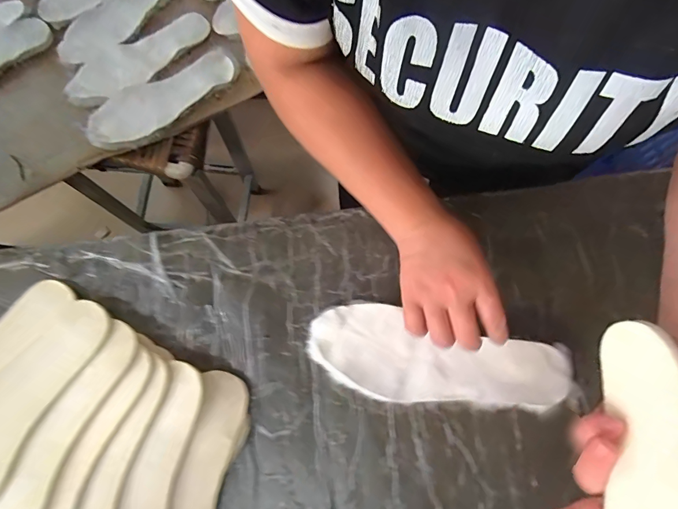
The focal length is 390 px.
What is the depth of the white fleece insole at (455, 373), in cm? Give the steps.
Edges: (308, 330), (570, 394)
True span: about 28.1 cm
Apparent span = sqrt((570 - 308)^2 + (394 - 330)^2) = 270 px
Depth = focal length * true span / apparent span = 390 * 28.1 / 270 = 40.6 cm
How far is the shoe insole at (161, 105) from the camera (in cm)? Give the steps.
Edges: (94, 145), (224, 50)
True span: about 27.5 cm
Apparent span = sqrt((224 - 94)^2 + (145 - 50)^2) = 161 px
Depth = focal length * true span / apparent span = 390 * 27.5 / 161 = 66.6 cm
